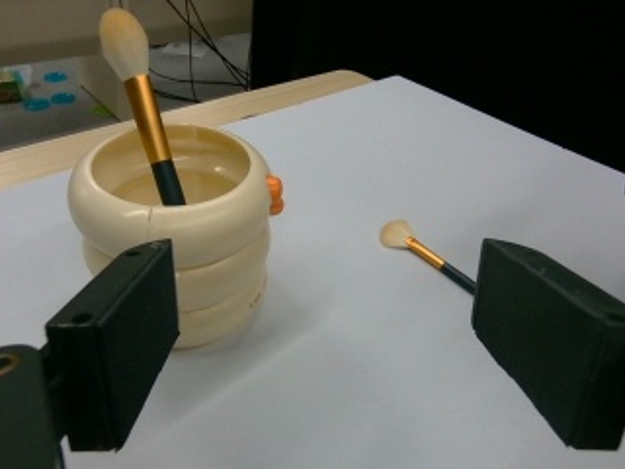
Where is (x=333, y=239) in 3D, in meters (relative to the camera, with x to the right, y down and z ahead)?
(0.016, 0.004, 0.336)

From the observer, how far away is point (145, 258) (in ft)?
0.281

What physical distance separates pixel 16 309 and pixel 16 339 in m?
0.023

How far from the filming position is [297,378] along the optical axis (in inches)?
9.48

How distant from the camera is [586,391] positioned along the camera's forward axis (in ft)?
0.232

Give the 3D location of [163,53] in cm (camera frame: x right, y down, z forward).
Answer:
(-83.2, -100.5, 231.3)

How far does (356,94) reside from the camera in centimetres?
56.4

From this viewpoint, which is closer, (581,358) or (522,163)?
(581,358)

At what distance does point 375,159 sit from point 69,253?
0.965 ft

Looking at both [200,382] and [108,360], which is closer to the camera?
[108,360]

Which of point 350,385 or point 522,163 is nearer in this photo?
point 350,385

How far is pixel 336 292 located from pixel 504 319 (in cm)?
20.5

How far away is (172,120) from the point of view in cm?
49.6

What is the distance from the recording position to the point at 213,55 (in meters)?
2.370

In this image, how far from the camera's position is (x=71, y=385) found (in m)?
0.066

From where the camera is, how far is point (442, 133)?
19.79 inches

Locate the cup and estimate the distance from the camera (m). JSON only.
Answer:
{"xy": [202, 235], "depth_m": 0.185}

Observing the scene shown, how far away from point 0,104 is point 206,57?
1042mm
